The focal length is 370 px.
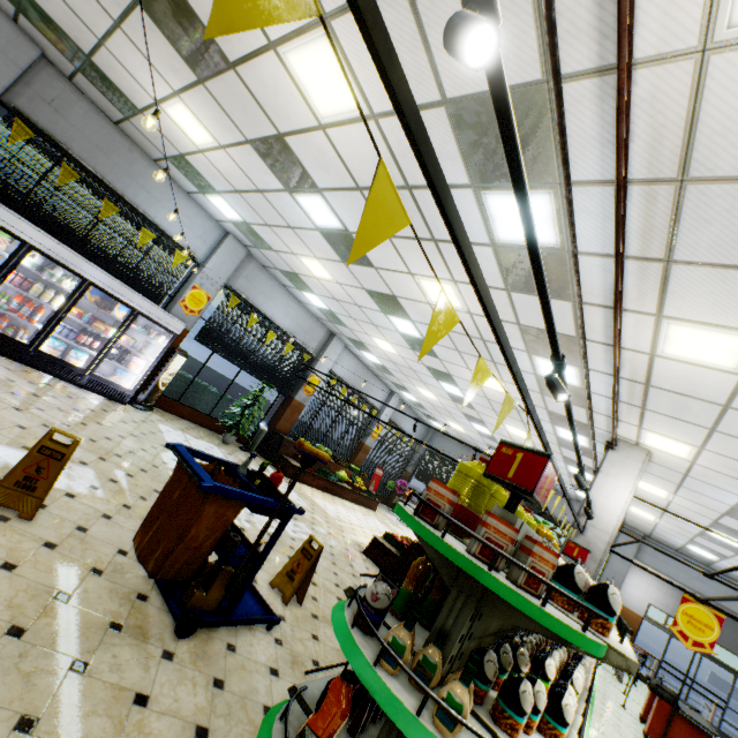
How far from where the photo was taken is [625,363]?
525 centimetres

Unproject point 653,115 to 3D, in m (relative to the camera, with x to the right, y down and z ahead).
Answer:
(1.95, -1.73, 2.53)

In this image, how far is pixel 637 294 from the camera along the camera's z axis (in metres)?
4.01

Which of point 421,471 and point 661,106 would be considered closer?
point 661,106

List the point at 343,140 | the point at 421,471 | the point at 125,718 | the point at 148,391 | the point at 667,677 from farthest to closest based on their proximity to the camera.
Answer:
the point at 667,677 → the point at 421,471 → the point at 148,391 → the point at 343,140 → the point at 125,718

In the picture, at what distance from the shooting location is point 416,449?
67.3 feet

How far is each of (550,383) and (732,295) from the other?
2302mm

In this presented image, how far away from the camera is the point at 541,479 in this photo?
1.73 meters

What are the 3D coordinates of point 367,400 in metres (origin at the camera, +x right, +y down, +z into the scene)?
(-0.08, 1.42, 16.53)

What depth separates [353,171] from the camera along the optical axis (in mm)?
4816

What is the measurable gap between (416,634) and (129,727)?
1.77 m

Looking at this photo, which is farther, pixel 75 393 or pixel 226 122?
pixel 75 393

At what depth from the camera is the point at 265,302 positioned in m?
11.5

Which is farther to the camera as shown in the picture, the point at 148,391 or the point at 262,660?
the point at 148,391

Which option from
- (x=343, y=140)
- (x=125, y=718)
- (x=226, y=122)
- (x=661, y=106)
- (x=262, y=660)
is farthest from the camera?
(x=226, y=122)

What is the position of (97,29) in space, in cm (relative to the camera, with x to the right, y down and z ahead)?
(-381, -476, 517)

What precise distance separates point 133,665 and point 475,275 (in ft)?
11.0

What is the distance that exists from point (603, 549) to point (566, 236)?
6.23 meters

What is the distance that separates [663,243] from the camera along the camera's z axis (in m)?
3.32

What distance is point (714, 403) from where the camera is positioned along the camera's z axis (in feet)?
16.1

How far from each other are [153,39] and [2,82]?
160 inches

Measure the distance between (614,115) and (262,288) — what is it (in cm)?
1001

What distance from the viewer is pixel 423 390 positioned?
1380cm
